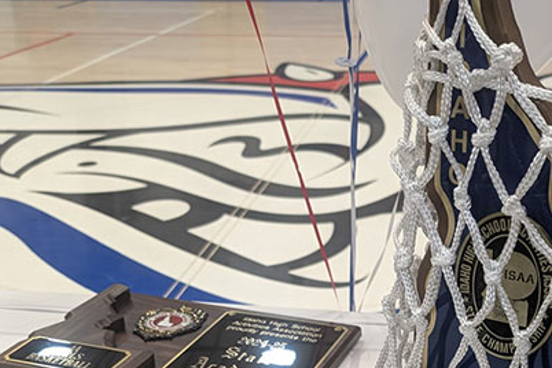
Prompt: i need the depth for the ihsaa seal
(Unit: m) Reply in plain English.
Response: The ihsaa seal has a depth from the camera of 0.673 m.

